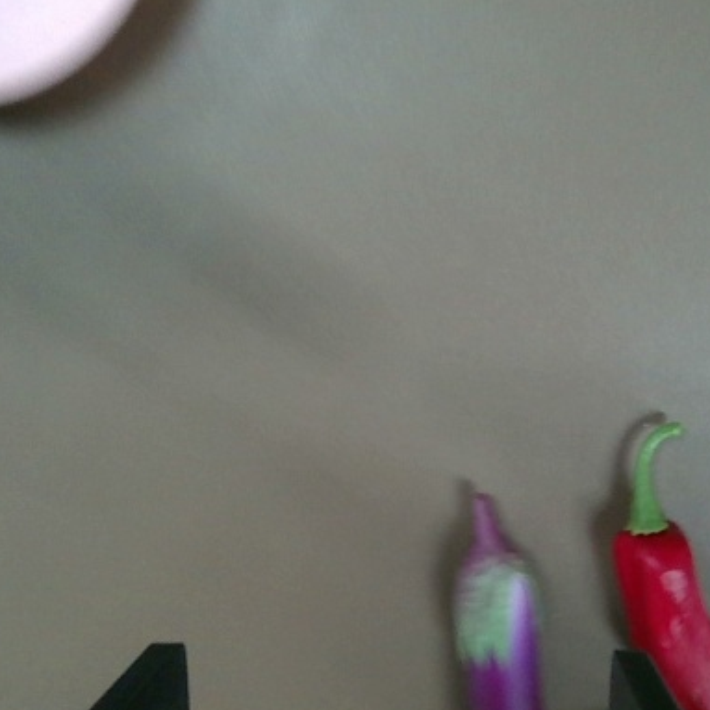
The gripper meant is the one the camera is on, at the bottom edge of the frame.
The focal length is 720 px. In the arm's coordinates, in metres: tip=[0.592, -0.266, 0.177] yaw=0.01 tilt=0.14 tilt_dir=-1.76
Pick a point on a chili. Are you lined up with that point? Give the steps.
Chili: pixel (681, 614)
Spot straight below the gripper: (433, 466)
Offset right in the picture ≈ 0.109 m
Offset up in the picture ≈ -0.059 m
Picture right, in the arm's axes = (cos(yaw), sin(yaw)) = (cos(0.01), sin(0.01)) = (1.000, 0.010)
Picture up, in the arm's axes = (-sin(yaw), cos(yaw)) = (-0.010, 1.000)
Move = offset right × picture right + offset up × picture up = 0.109 × (1.000, 0.010) + (-0.059) × (-0.010, 1.000) = (0.110, -0.058) m
New position = tip + move = (0.592, -0.266) + (0.110, -0.058) = (0.702, -0.324) m
Distance to move = √(0.110² + (-0.058)²) = 0.124 m
Lined up (within 0.02 m)? 0.124 ≥ 0.02, so no
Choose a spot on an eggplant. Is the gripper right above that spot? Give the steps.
Eggplant: pixel (505, 690)
Spot straight below the gripper: (433, 466)
Offset right in the picture ≈ 0.032 m
Offset up in the picture ≈ -0.096 m
Picture right, in the arm's axes = (cos(yaw), sin(yaw)) = (cos(0.01), sin(0.01)) = (1.000, 0.010)
Picture up, in the arm's axes = (-sin(yaw), cos(yaw)) = (-0.010, 1.000)
Move = offset right × picture right + offset up × picture up = 0.032 × (1.000, 0.010) + (-0.096) × (-0.010, 1.000) = (0.033, -0.096) m
New position = tip + move = (0.592, -0.266) + (0.033, -0.096) = (0.625, -0.362) m
Distance to move = √(0.033² + (-0.096)²) = 0.102 m
Lined up (within 0.02 m)? 0.102 ≥ 0.02, so no
